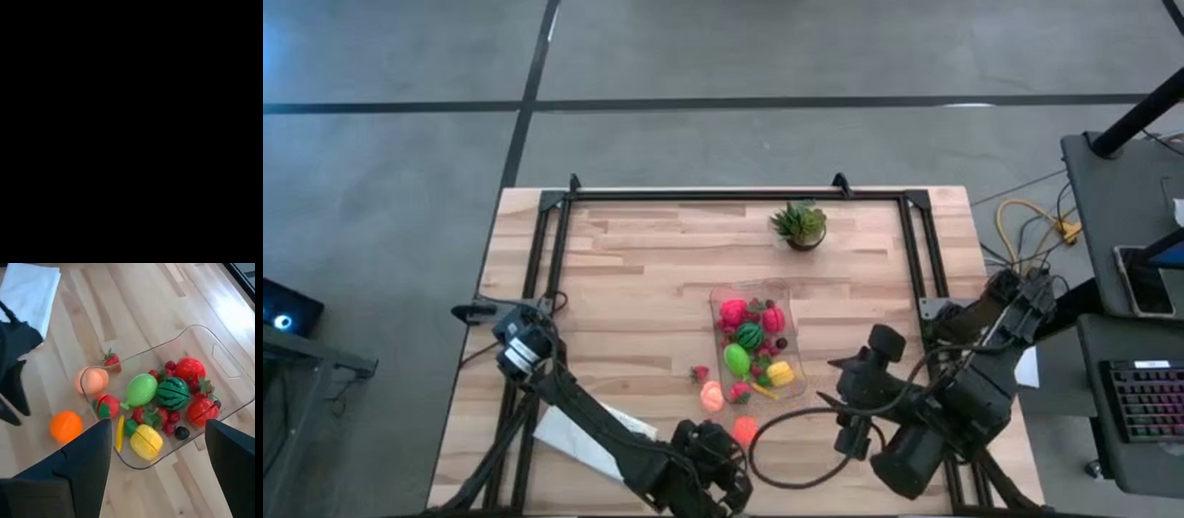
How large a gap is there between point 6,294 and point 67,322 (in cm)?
15.0

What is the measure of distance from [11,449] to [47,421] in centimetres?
7.0

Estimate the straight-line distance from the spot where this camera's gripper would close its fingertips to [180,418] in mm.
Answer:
335

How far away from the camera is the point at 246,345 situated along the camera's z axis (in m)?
0.54

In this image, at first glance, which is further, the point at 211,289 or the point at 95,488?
the point at 211,289

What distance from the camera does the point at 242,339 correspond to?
1.804 ft

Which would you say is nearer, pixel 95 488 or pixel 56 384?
pixel 95 488

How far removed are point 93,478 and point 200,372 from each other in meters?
0.39

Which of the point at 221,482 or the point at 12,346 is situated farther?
the point at 12,346

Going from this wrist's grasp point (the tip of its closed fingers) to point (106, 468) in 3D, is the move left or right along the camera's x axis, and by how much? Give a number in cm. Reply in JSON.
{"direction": "left", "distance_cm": 2.6}

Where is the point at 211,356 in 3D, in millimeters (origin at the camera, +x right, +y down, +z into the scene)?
(193, -79, 517)

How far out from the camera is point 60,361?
0.47 metres

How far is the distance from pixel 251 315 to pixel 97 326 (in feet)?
1.33

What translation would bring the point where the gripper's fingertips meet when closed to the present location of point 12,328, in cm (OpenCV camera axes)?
(-14.0, -8.4, 14.4)

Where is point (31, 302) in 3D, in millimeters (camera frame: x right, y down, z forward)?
(-211, -195, 522)

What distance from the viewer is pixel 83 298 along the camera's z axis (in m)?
0.55

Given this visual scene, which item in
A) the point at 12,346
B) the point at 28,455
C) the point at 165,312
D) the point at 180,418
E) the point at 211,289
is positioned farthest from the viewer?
the point at 211,289

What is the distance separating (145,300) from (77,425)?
1.192 ft

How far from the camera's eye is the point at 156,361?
49.4cm

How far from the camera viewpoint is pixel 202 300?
1.956 ft

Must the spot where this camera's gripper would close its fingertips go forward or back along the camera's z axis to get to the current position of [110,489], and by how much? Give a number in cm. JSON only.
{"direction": "forward", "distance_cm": 26.6}

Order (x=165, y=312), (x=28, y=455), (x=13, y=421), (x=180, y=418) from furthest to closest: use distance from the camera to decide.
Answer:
1. (x=165, y=312)
2. (x=180, y=418)
3. (x=28, y=455)
4. (x=13, y=421)

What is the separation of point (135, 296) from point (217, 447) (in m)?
0.55

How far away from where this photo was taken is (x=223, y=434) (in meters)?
0.09

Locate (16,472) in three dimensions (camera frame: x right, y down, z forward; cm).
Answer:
(-17.4, 12.9, 37.3)

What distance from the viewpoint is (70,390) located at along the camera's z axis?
0.45 meters

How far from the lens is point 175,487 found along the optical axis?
0.38 meters
